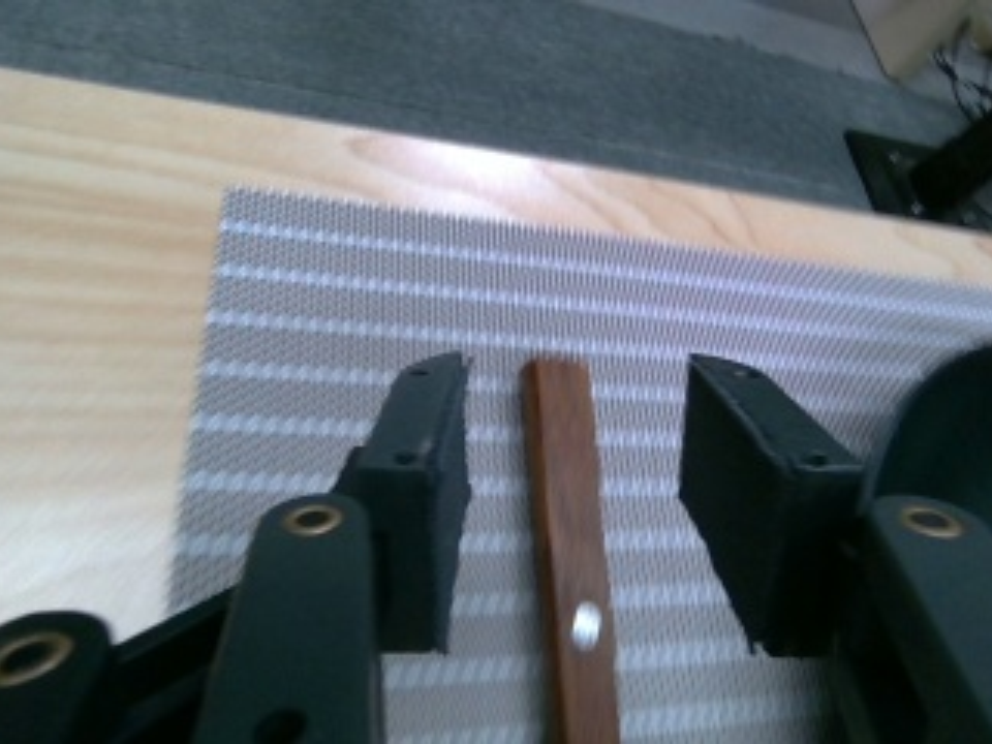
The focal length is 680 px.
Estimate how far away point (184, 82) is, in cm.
100.8
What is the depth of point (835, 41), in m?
1.678
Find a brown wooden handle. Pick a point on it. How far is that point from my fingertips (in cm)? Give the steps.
Where the fingertips would meet: at (575, 417), depth ≈ 11.4 cm
Brown wooden handle: at (559, 457), depth ≈ 15.5 cm
Ahead = object depth - fingertip depth = 15.5 - 11.4 = 4.1 cm
Right of the fingertips ≈ 0.0 cm
Down from the fingertips ≈ 1.2 cm
Straight-line distance = √(ahead² + right² + down²) = √(4.1² + 0.0² + 1.2²) = 4.3 cm
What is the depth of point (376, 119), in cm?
109.4
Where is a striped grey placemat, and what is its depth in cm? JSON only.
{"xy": [361, 286], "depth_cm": 16.8}
